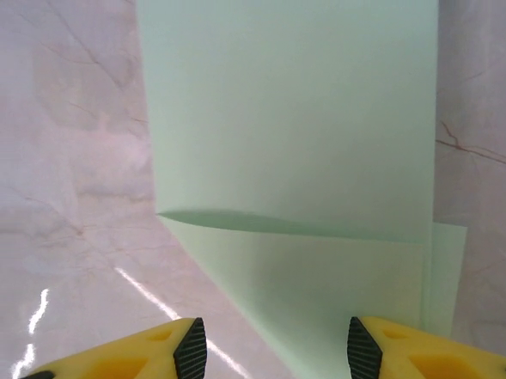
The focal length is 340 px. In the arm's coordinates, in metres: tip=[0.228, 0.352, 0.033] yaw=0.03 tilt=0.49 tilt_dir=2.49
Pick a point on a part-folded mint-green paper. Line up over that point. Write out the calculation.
Part-folded mint-green paper: pixel (293, 107)
Spot straight below the gripper: (299, 305)
Offset right in the image ≈ -0.001 m
Offset up in the image ≈ 0.063 m
Image right, in the arm's axes = (cos(yaw), sin(yaw)) = (cos(0.03), sin(0.03)) = (1.000, 0.030)
Image up, in the arm's axes = (-sin(yaw), cos(yaw)) = (-0.030, 1.000)
Move = offset right · image right + offset up · image up = -0.001 · (1.000, 0.030) + 0.063 · (-0.030, 1.000) = (-0.003, 0.063) m
Target = tip + move = (0.228, 0.352) + (-0.003, 0.063) = (0.225, 0.415) m
Length of the move = √((-0.003)² + 0.063²) = 0.063 m
Lined up before moving (within 0.02 m)? 0.063 ≥ 0.02, so no
